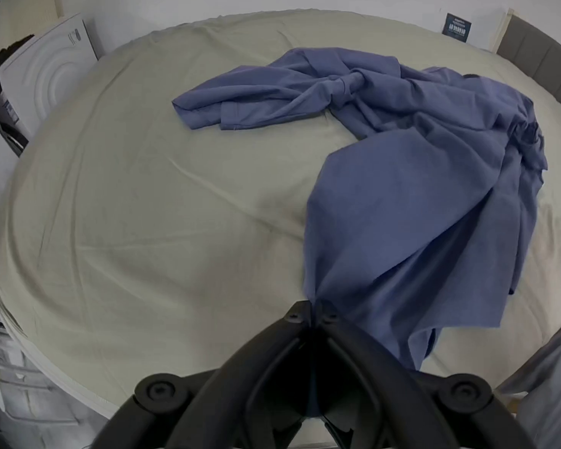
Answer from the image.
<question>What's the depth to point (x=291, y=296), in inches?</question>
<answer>5.5</answer>
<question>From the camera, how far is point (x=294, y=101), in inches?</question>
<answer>8.0</answer>
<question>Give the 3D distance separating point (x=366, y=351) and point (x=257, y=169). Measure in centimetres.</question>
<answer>16.4</answer>
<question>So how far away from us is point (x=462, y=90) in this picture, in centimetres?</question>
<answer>17.0</answer>
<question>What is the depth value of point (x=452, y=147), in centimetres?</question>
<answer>14.9</answer>
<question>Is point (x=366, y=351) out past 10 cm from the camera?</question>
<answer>nope</answer>
